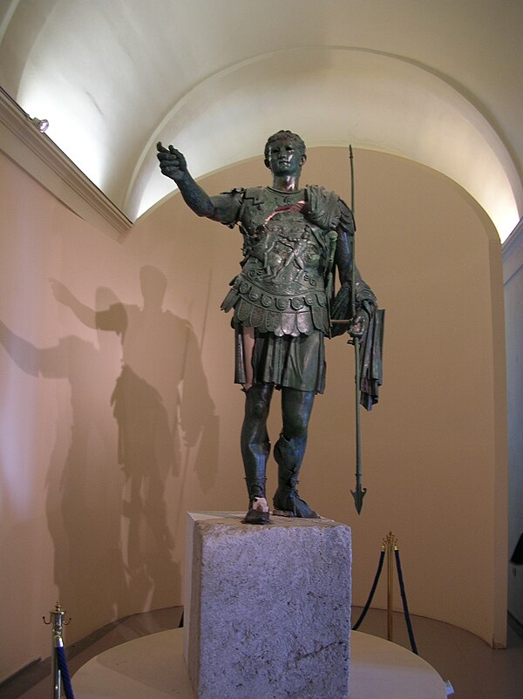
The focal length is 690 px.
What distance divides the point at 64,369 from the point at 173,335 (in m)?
1.14

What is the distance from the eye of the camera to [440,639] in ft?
14.8

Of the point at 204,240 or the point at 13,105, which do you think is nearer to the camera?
the point at 13,105

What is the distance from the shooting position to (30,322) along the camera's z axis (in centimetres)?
401

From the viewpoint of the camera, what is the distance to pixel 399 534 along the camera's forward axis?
5.18m

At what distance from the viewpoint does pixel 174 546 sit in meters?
5.12

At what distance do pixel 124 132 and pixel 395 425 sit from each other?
9.82 feet

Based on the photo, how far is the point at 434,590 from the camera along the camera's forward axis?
5.02m

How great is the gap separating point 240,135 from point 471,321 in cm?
241

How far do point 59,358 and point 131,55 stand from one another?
210 cm

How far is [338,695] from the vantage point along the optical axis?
9.01 feet

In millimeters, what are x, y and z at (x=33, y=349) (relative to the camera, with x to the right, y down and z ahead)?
(-1337, 3, 4031)

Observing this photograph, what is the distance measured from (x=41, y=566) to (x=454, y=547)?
2853 mm

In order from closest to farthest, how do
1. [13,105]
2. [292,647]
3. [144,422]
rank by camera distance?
1. [292,647]
2. [13,105]
3. [144,422]

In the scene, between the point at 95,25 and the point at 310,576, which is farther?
the point at 95,25

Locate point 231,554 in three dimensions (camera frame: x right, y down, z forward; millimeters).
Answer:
(-119, 811, 2717)

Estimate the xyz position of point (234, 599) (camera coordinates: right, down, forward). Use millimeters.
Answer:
(-108, 979, 2693)

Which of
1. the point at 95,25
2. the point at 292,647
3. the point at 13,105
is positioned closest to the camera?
the point at 292,647

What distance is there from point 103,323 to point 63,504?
1.28m

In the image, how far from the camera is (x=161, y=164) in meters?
3.06

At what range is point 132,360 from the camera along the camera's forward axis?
5.08 meters

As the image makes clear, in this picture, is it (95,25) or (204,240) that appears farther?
(204,240)

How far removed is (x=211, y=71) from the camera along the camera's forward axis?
199 inches
